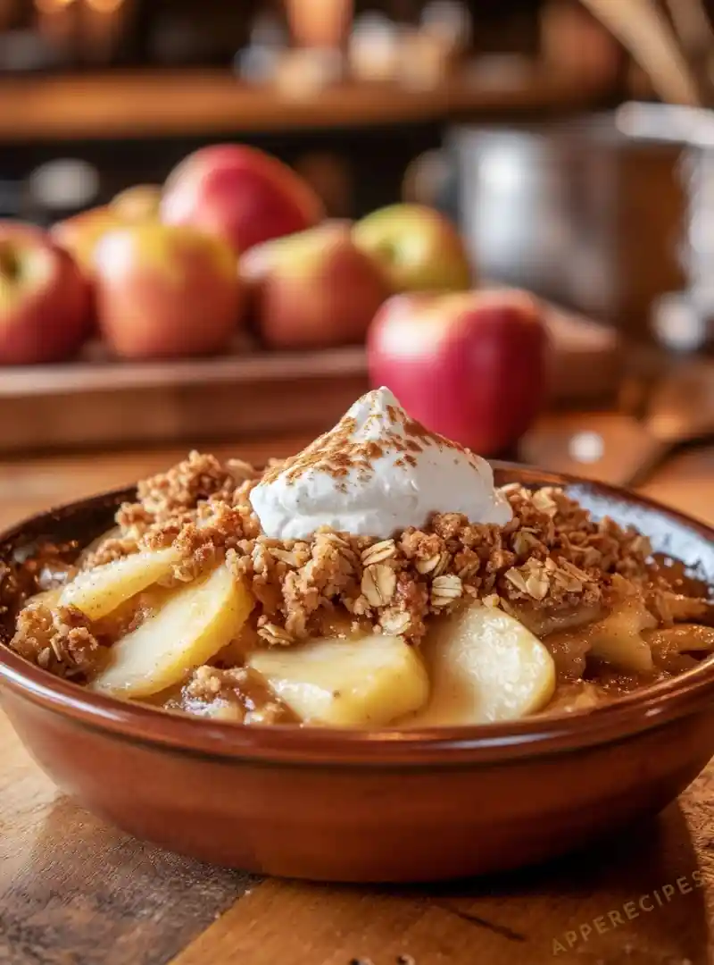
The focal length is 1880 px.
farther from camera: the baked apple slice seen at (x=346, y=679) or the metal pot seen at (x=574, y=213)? the metal pot
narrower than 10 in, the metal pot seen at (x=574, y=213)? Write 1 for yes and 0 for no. 1
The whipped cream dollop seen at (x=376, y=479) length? approx. 3.0 in
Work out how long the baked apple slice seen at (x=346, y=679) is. approx. 2.1 in
